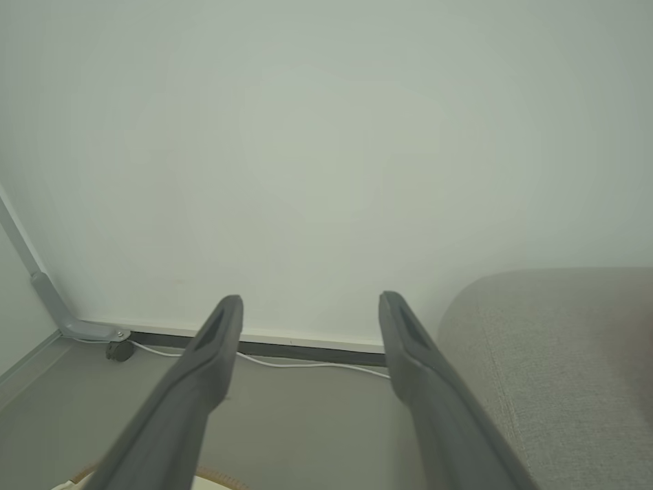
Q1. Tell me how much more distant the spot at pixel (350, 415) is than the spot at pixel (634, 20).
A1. About 247 mm

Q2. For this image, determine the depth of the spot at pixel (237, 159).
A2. About 586 mm

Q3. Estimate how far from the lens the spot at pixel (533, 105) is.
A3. About 475 mm

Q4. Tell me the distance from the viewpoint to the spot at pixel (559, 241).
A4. About 566 mm

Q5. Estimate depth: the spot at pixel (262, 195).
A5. About 613 mm

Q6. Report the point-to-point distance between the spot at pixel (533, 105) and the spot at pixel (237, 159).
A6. About 458 mm

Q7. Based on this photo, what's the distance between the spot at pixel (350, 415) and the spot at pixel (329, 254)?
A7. About 314 mm

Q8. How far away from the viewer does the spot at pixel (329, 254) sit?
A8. About 654 mm

